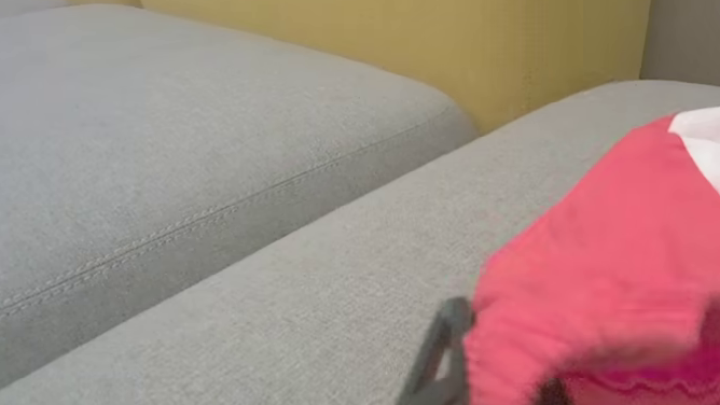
[INFO] the surface at (694, 21) depth from viewpoint: 707 millimetres
[INFO] sensor-to-surface at (189, 69) distance: 738 millimetres
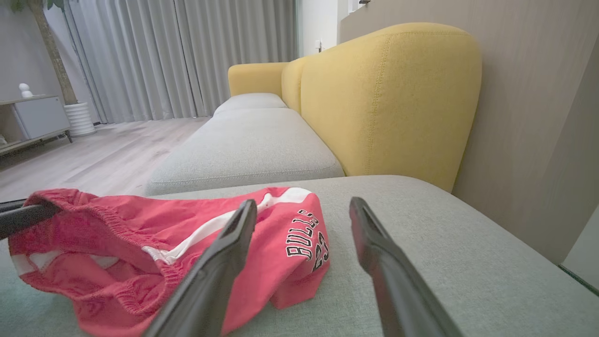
[INFO] the surface at (324, 207) depth from viewpoint: 365 millimetres
[INFO] sensor-to-surface at (386, 172) distance: 619 millimetres
